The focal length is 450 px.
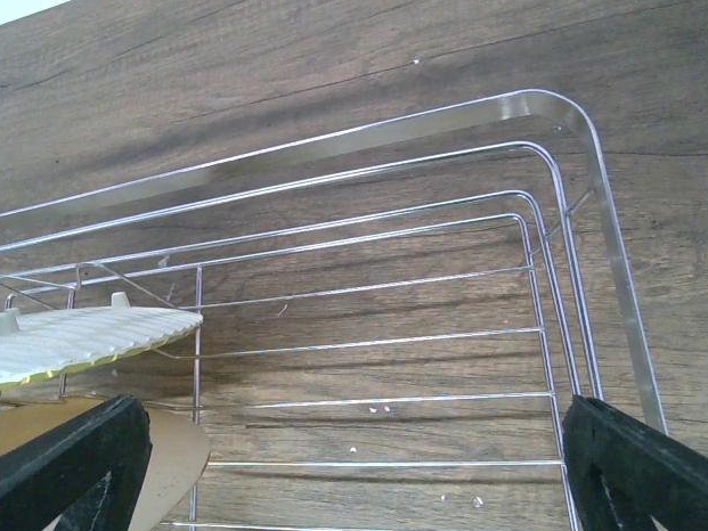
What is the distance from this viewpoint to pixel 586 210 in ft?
0.80

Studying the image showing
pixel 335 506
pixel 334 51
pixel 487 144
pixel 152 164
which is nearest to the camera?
pixel 335 506

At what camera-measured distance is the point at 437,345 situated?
25.1 cm

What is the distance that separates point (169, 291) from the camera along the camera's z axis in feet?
1.04

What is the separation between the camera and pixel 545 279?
24.0 cm

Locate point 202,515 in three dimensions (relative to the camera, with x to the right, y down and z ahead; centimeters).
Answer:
(-9.3, 15.3, 26.9)

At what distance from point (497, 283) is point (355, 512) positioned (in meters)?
0.15

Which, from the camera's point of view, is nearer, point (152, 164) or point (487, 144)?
point (487, 144)

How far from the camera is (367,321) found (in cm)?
26.6

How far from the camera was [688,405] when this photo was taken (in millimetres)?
209

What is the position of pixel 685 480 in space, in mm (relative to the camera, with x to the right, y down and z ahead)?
(46, 30, 62)

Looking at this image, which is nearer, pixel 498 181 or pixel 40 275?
pixel 498 181

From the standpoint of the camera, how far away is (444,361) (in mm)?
247

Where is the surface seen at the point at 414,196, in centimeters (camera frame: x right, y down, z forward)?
(3.7, -4.3, 27.6)

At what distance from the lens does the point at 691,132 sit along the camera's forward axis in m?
0.24

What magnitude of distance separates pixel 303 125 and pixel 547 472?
0.26 metres

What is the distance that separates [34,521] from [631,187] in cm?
27.4

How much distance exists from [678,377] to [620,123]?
0.14 m

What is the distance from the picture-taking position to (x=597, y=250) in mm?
237

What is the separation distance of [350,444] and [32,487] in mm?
208

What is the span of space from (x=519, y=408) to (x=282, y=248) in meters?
0.17

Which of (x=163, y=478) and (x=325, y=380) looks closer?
(x=163, y=478)

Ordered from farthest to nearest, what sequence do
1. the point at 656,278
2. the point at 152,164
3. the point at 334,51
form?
the point at 152,164 > the point at 334,51 > the point at 656,278
